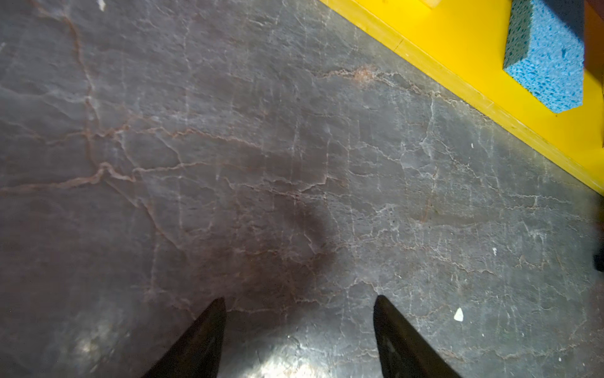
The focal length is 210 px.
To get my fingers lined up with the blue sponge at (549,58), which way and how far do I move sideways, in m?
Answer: right 0.203
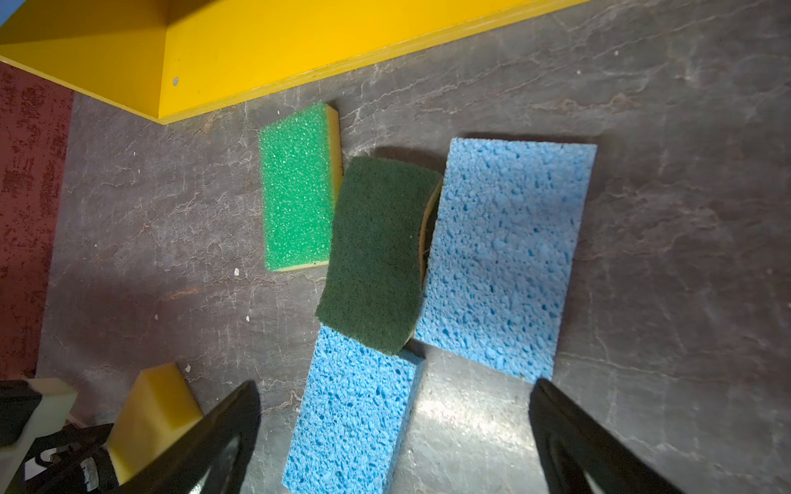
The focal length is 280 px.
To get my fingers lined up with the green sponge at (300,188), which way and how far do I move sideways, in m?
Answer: left 0.067
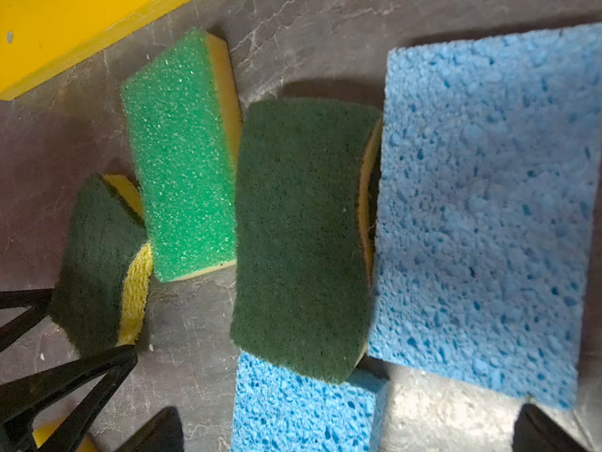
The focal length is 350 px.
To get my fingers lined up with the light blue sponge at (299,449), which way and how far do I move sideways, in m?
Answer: left 0.019
